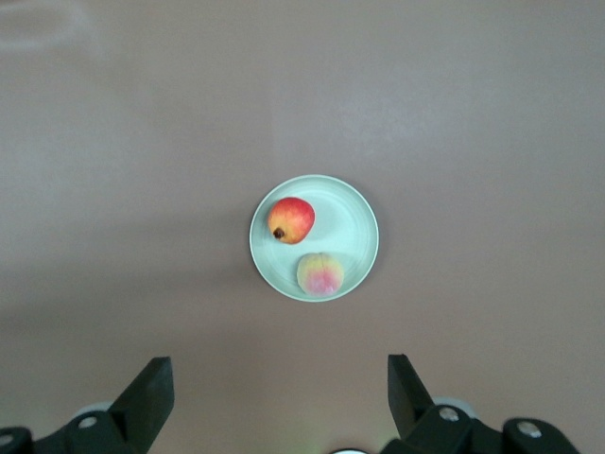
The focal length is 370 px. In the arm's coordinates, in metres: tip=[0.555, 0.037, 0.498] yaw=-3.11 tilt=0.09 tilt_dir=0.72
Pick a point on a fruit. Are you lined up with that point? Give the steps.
Fruit: pixel (290, 219)
Going straight down, the gripper lands at: (312, 219)
Offset right in the image ≈ -0.034 m
Offset up in the image ≈ 0.003 m
Image right, in the arm's axes = (cos(yaw), sin(yaw)) = (cos(-3.11), sin(-3.11)) = (-1.000, -0.032)
Image up, in the arm's axes = (-sin(yaw), cos(yaw)) = (0.032, -1.000)
Move = offset right × image right + offset up × image up = -0.034 × (-1.000, -0.032) + 0.003 × (0.032, -1.000) = (0.034, -0.002) m
Target = tip + move = (0.555, 0.037) + (0.034, -0.002) = (0.589, 0.035) m
Distance to move = √(0.034² + (-0.002)²) = 0.034 m
Lined up (within 0.02 m)? 0.034 ≥ 0.02, so no
